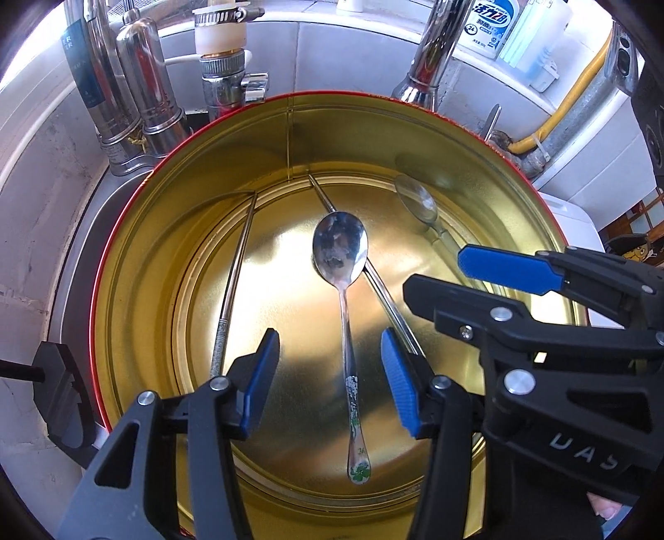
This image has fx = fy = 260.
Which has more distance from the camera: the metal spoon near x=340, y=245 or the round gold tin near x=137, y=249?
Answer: metal spoon
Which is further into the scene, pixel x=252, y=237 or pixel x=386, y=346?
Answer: pixel x=252, y=237
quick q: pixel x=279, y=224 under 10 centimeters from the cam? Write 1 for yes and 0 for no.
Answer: 0
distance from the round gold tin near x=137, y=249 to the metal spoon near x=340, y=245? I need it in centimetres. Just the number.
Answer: 12.2
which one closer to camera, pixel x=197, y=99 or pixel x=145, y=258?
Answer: pixel x=145, y=258
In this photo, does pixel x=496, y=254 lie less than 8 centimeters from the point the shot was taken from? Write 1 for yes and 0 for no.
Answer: 0
